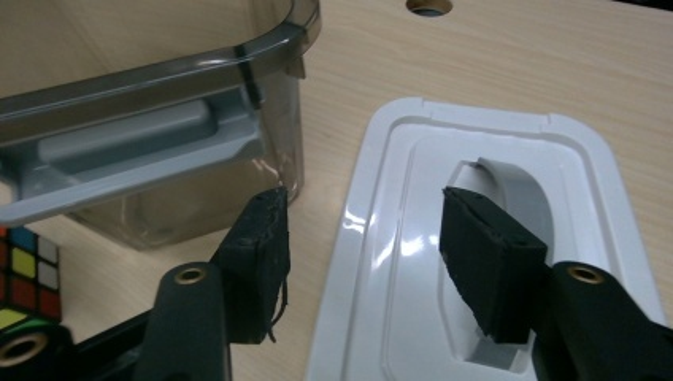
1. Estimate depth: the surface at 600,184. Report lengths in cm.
21.9 cm
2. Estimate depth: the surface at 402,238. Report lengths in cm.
20.8 cm
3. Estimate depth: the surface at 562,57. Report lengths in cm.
30.7 cm
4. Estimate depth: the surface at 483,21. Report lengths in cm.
34.5 cm
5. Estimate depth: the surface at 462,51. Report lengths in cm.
31.9 cm
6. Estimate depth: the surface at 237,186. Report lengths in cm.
18.4 cm
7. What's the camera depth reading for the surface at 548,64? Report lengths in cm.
30.3 cm
